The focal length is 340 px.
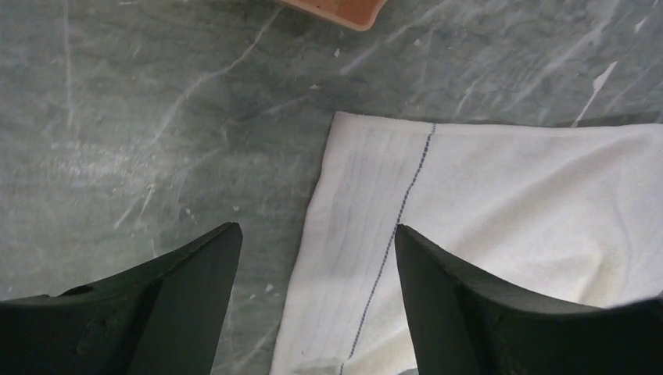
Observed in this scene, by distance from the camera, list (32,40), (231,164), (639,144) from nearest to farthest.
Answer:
(32,40)
(231,164)
(639,144)

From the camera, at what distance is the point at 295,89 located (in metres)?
0.178

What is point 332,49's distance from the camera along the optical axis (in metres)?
0.173

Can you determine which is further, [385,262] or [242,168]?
[385,262]

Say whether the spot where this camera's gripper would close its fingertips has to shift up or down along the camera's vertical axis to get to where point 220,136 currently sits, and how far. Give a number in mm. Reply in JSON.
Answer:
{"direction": "up", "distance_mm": 46}

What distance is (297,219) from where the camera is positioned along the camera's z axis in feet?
0.721

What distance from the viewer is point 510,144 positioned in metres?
0.242

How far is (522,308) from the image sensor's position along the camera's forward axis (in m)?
0.061

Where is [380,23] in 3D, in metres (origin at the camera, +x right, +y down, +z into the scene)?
(0.026, -0.086, 0.174)

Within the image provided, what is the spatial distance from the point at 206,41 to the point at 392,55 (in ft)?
0.316

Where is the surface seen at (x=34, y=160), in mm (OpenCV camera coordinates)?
(-140, -14, 158)

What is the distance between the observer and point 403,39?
0.596 ft

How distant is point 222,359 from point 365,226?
6.19 inches

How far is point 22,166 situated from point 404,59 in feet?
0.652

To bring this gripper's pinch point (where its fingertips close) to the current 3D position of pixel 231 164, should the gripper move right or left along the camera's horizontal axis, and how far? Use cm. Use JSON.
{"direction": "left", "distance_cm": 4.9}

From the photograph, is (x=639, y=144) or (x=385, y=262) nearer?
(x=385, y=262)

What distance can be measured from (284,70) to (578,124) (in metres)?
0.229

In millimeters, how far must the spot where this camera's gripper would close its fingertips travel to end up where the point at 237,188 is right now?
69

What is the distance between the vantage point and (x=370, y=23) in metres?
0.131

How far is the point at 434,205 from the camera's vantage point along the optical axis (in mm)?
250

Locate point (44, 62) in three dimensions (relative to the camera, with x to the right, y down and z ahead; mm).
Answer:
(-120, -53, 141)

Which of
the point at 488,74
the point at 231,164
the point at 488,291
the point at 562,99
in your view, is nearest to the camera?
the point at 488,291

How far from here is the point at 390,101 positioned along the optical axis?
198 millimetres

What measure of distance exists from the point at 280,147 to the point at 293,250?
0.077 meters

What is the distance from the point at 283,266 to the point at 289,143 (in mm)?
92

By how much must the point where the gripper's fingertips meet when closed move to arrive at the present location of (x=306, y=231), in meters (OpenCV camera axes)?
(-0.010, 0.011, 0.077)

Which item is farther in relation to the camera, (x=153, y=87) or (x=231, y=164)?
(x=231, y=164)
